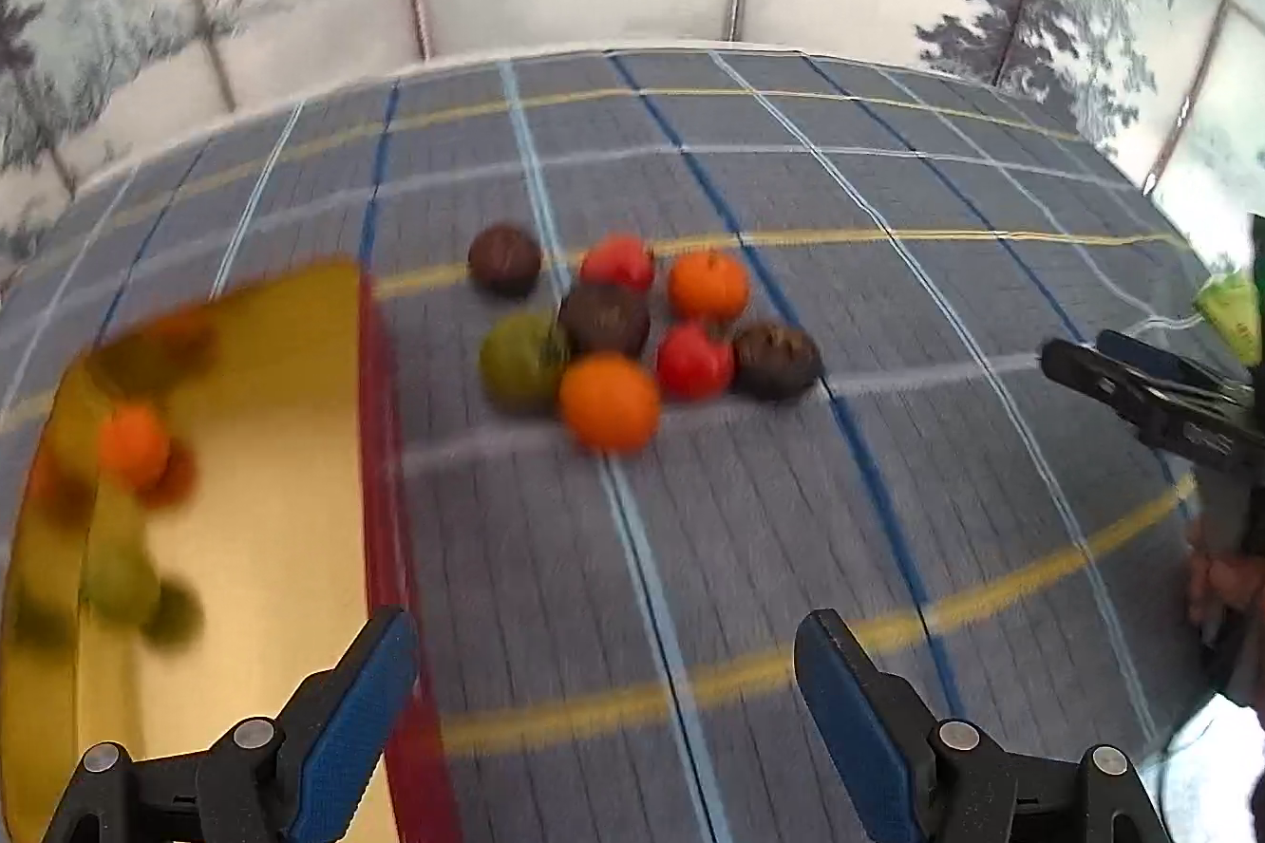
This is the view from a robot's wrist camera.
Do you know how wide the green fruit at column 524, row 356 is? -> Around 1.3 in.
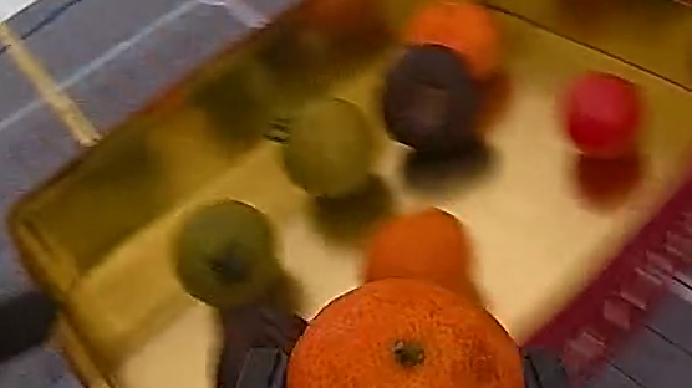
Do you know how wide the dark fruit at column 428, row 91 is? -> Around 1.4 in.
